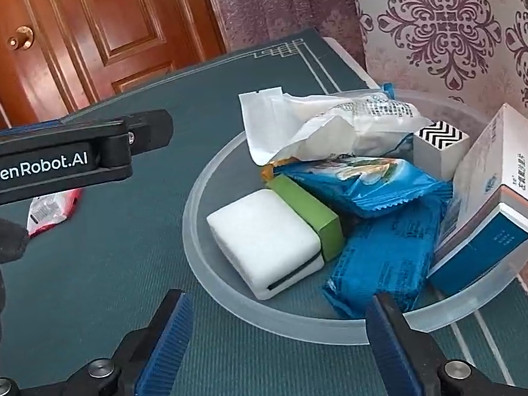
true width of the white soap-like bar near (264, 239) = 5 centimeters
depth at the white soap-like bar near (264, 239) = 20 centimeters
the blue snack packet near (366, 188) distance from lens = 19 centimeters
